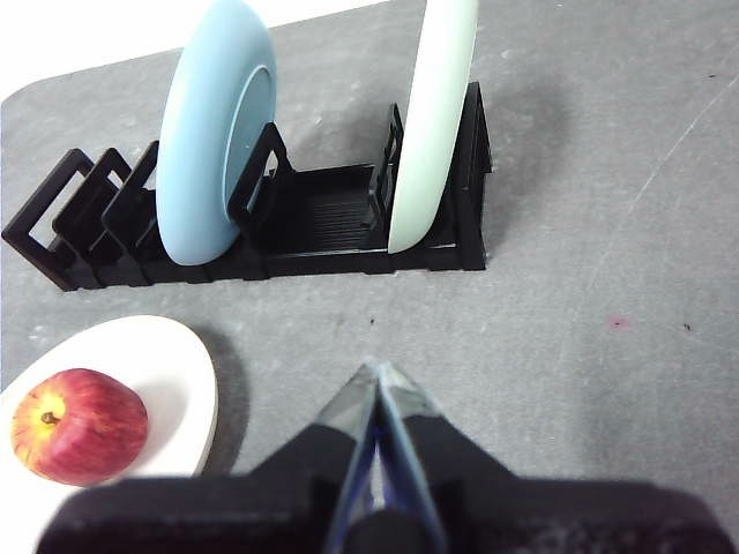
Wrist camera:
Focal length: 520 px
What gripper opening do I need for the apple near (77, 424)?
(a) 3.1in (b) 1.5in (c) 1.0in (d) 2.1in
a
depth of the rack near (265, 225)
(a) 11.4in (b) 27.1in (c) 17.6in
c
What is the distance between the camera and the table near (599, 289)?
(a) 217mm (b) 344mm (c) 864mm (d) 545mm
b
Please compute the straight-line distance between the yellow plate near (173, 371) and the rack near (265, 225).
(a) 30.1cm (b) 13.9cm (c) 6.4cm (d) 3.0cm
b
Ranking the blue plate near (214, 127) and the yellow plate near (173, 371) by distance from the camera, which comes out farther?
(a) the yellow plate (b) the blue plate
a
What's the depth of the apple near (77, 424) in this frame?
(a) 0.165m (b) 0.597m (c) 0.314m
c
